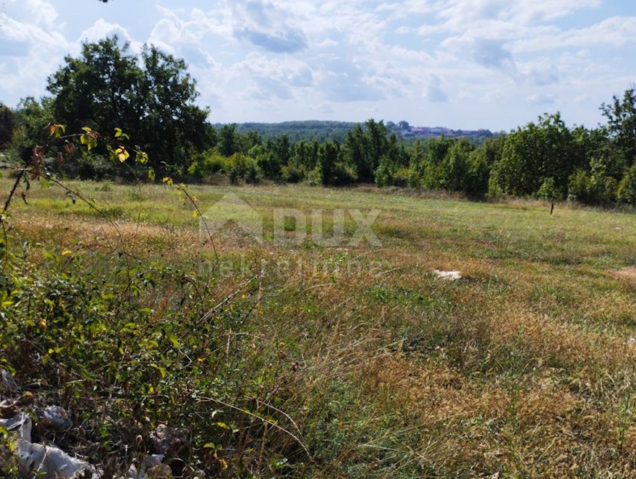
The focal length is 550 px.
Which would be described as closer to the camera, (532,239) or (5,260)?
(5,260)

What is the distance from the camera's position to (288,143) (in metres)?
78.9

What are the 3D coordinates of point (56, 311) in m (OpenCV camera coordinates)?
(-1.52, 0.42, 3.10)

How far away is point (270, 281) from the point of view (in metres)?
6.78

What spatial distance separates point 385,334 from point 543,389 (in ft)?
5.57

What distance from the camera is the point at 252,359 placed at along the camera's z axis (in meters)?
3.76

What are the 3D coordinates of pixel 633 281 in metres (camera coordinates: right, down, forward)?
(6.42, 0.85, 11.54)

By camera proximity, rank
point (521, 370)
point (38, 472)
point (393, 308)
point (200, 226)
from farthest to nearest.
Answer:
1. point (200, 226)
2. point (393, 308)
3. point (521, 370)
4. point (38, 472)

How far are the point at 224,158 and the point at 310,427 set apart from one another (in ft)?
207

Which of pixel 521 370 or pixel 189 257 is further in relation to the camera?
pixel 189 257

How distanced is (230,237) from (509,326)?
704 cm

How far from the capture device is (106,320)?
127 inches

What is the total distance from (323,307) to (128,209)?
9336mm

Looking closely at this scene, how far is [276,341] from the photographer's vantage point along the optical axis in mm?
4363

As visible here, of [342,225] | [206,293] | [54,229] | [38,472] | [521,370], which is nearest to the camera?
[38,472]

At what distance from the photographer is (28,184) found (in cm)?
291

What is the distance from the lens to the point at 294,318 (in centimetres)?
567

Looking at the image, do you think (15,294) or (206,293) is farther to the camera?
(206,293)

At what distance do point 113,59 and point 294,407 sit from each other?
157 ft

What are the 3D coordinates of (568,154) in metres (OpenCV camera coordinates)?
(23.21, -7.91, 52.11)

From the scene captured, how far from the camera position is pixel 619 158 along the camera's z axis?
49.6 meters

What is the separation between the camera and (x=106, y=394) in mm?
3110

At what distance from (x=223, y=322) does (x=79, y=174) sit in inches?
1198
